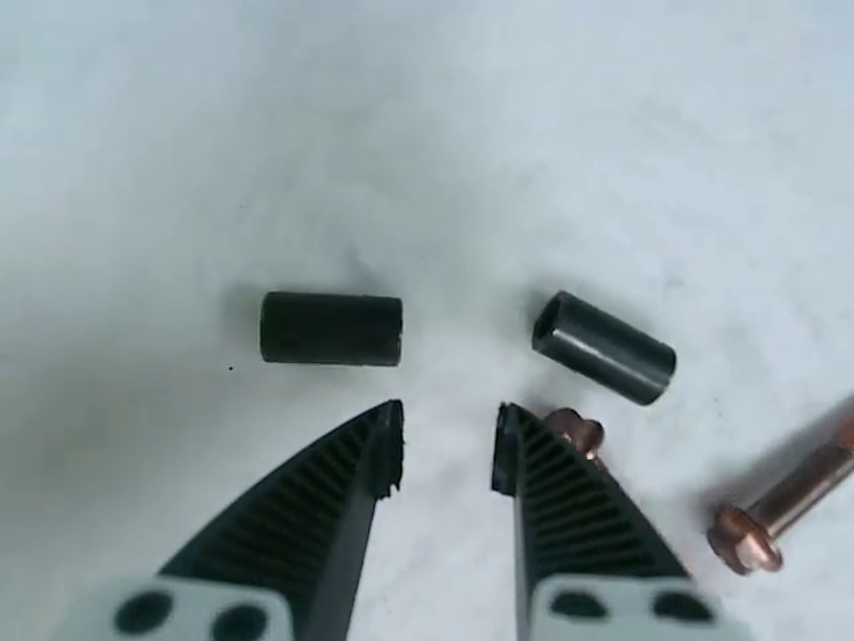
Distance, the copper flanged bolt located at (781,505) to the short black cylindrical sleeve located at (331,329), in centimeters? 12.3
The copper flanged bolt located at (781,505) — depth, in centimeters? 15.6
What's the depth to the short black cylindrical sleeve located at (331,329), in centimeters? 14.3
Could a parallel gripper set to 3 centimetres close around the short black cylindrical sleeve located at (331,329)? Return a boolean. true
